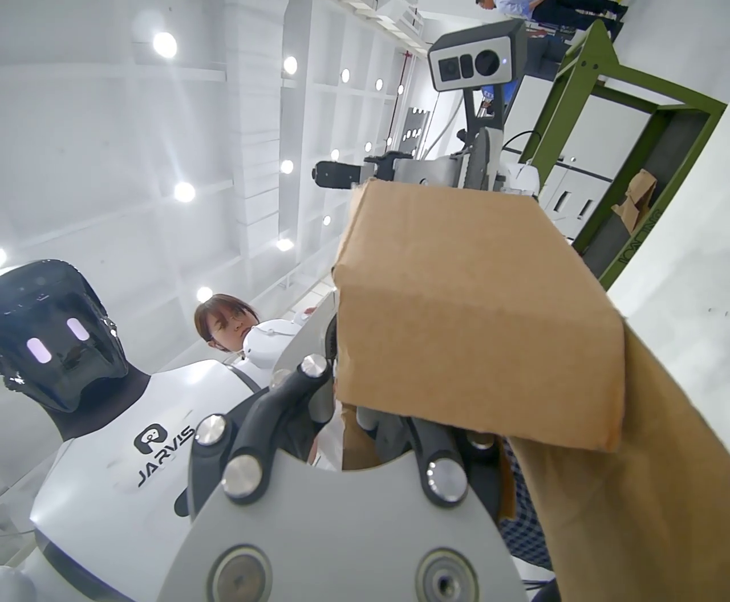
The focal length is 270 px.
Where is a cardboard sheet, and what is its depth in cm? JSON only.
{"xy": [470, 316], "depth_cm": 6.9}
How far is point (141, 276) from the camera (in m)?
3.366
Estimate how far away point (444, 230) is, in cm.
9.1
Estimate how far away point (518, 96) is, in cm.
107.8
